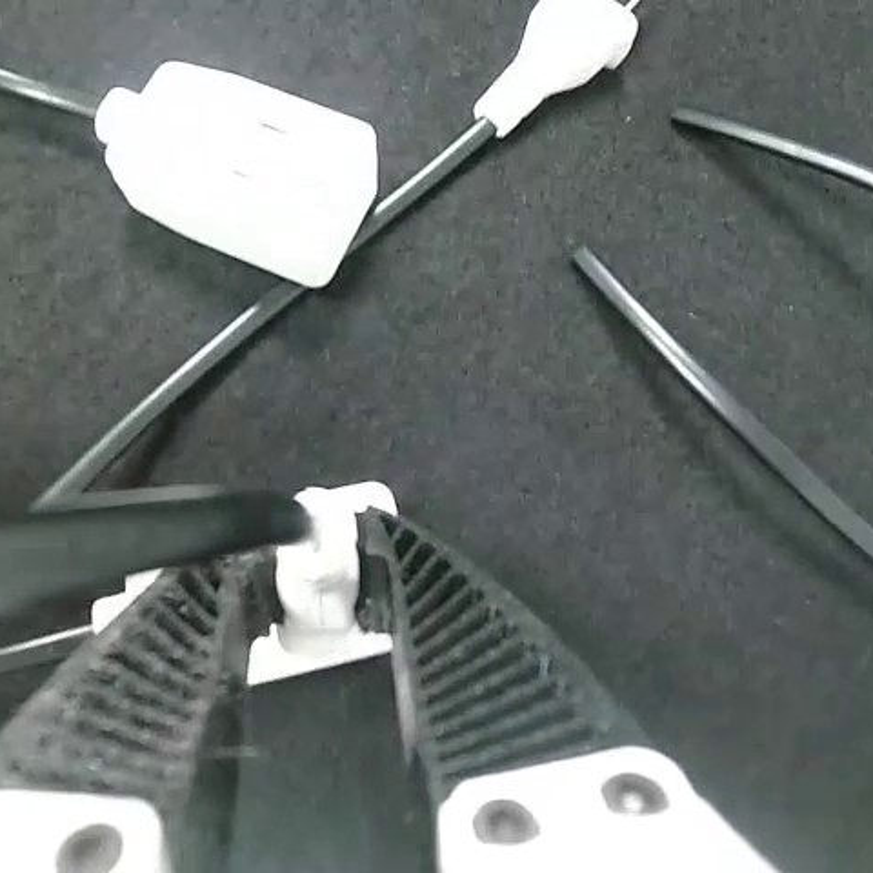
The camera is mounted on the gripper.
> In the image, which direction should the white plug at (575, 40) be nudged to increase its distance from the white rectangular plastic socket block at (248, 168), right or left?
Right
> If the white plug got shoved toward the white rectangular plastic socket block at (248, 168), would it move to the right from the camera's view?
No
